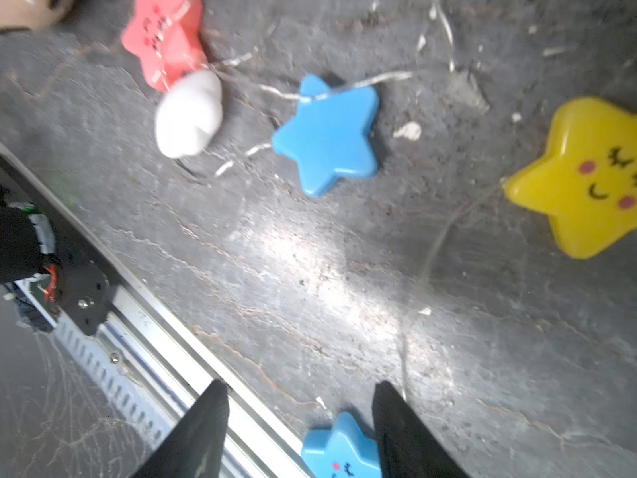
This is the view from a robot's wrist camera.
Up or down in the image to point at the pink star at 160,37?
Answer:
Up
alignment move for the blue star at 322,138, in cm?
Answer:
Right by 0.8 centimetres; up by 7.0 centimetres
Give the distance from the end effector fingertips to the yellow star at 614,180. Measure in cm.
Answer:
Around 13.5 centimetres
